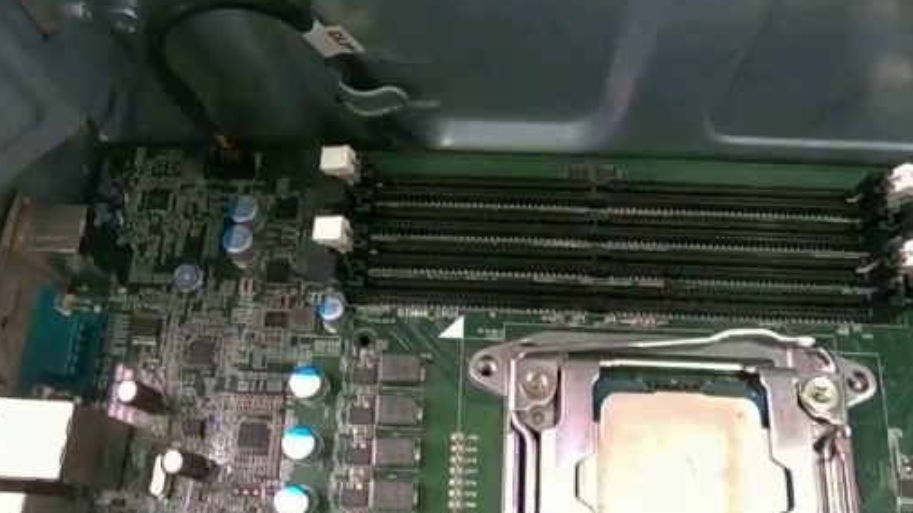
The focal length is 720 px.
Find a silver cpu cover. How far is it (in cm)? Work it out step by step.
Pixel: (697, 479)
Endpoints: (504, 502), (855, 492)
Size in the image = sqrt((855 - 504)**2 + (502 - 492)**2) = 351 px
Physical size ~ 8.3 cm
Distance from the camera = focal length * physical size / size in the image = 720 * 8.3 / 351 = 17.0 cm
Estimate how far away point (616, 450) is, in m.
0.170
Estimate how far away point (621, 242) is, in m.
0.192
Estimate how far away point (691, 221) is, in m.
0.192
